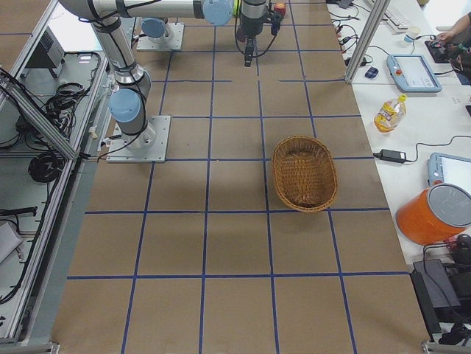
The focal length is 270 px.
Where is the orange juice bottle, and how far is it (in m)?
(391, 112), 1.259 m
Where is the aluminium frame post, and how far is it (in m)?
(377, 15), 1.097 m
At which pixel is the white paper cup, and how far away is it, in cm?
(412, 32), 162.7 cm
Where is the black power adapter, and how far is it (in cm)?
(397, 156), 125.5 cm
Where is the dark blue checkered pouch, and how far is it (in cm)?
(372, 72), 152.4 cm
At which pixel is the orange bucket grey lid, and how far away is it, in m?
(437, 213), 0.916 m
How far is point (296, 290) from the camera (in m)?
0.920
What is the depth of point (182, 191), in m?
1.110
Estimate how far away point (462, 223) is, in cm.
90.0
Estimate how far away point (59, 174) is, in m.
1.887
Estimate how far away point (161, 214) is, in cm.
105.9
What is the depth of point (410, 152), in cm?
128.6
